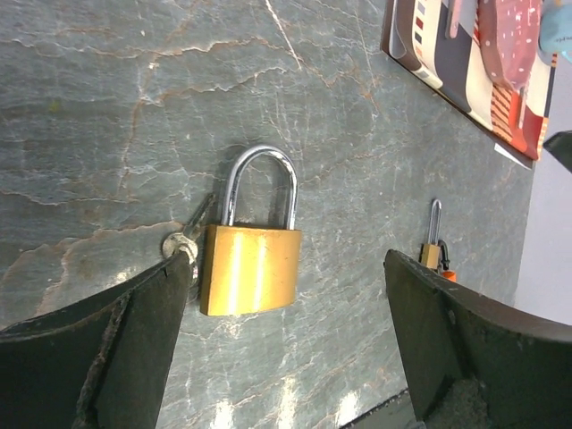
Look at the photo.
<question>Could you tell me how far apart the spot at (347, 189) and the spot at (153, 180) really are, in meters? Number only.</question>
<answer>0.159</answer>
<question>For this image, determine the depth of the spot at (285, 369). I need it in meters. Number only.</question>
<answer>0.258</answer>
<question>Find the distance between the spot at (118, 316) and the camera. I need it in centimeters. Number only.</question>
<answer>8.7</answer>
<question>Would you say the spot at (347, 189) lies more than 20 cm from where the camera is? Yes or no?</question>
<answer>Yes.</answer>
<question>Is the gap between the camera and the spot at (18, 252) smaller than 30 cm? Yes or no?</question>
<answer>Yes.</answer>
